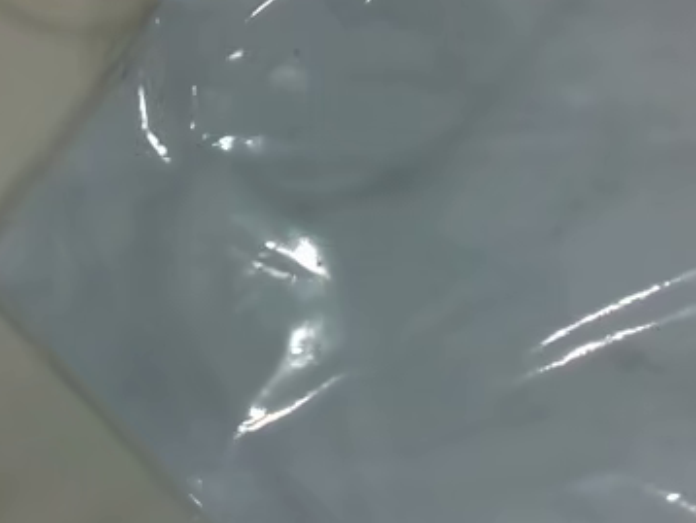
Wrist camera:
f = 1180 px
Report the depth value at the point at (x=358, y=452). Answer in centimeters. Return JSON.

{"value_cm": 34.0}

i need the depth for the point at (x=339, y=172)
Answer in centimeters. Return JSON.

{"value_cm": 36.5}

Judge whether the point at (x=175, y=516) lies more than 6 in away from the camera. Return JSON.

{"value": true}

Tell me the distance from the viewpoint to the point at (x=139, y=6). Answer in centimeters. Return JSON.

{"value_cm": 40.4}

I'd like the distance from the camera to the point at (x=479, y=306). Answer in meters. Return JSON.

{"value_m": 0.342}

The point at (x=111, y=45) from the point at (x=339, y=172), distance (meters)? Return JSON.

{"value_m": 0.098}

